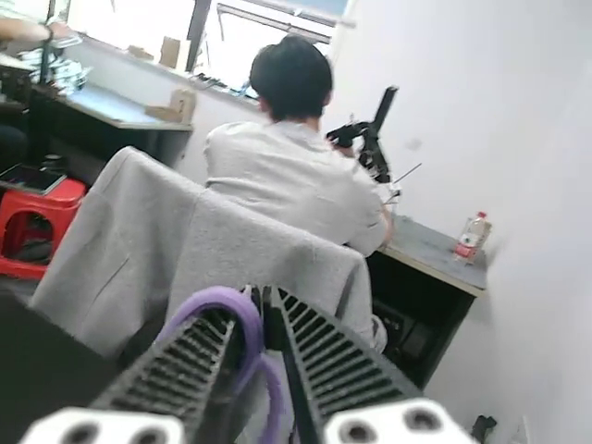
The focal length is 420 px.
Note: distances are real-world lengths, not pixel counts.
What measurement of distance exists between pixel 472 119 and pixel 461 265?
0.569m

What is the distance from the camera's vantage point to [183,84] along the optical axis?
1988 mm

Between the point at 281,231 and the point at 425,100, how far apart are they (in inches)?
52.50

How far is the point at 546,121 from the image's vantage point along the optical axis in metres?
1.522

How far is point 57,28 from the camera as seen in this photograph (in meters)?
1.592

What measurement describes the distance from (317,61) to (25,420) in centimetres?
80.5

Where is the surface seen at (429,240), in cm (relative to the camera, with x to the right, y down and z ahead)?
(57.1, 9.5, 171.0)

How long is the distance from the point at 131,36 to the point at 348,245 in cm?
169.5

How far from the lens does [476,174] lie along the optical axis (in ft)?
5.397

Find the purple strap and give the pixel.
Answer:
(217, 305)

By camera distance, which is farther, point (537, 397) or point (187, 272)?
point (537, 397)

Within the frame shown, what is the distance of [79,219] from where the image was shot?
2.370 feet

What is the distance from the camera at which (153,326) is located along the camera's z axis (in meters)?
0.718

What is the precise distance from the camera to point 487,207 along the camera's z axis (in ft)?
5.359

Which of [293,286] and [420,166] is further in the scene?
[420,166]

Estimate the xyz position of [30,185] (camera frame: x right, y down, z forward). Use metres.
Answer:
(-0.860, -0.107, 1.393)

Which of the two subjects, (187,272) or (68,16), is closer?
(187,272)

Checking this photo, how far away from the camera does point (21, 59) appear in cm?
150.0
